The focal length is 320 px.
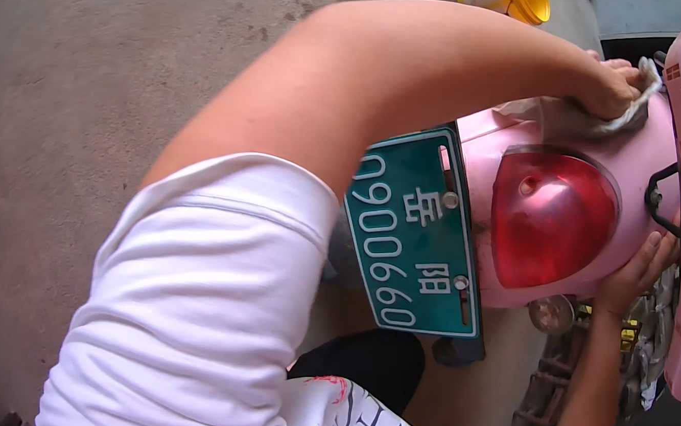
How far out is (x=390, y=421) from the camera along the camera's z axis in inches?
9.74

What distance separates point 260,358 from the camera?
86 mm

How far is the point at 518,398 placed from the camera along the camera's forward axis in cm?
154.8

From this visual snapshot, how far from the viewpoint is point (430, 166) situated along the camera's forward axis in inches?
10.06

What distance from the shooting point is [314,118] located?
10.2 centimetres
